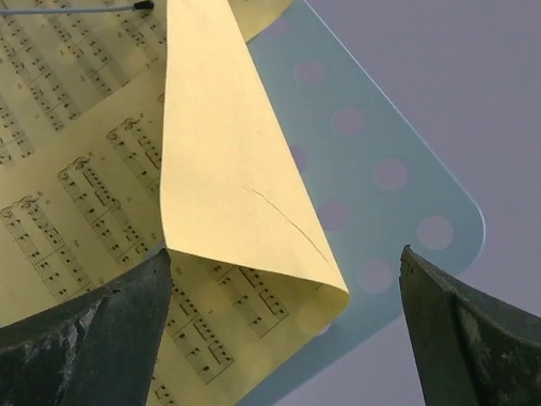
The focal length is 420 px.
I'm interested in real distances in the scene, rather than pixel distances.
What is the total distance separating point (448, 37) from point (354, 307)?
7.21 inches

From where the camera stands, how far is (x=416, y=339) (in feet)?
0.412

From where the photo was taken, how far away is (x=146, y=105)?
29.3cm

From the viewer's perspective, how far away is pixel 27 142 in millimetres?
303

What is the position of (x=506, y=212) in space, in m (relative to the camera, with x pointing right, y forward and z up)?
(0.139, 0.236, -0.005)

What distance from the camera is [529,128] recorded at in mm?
244

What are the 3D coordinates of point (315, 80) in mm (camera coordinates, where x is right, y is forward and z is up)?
(29, 271, 79)

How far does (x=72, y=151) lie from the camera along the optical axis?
295 mm

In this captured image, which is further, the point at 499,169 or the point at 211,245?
the point at 499,169

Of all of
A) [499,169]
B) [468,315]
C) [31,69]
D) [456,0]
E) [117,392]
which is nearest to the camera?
[468,315]

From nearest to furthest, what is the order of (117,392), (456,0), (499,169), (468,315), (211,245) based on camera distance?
(468,315) → (117,392) → (211,245) → (499,169) → (456,0)

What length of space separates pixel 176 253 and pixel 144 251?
2.1 cm

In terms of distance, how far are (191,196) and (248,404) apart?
14.6cm

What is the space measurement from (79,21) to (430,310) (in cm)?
32.2

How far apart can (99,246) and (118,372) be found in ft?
0.604

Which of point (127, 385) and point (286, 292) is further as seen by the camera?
point (286, 292)

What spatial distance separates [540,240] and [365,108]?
130 mm

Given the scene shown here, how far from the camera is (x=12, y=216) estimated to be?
283mm

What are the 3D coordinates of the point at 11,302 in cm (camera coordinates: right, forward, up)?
(-15.8, 26.5, -6.1)

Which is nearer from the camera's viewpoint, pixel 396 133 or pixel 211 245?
pixel 211 245

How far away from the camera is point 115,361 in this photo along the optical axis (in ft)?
0.349

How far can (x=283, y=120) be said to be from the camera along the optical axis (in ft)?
0.883

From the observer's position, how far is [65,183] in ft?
0.951
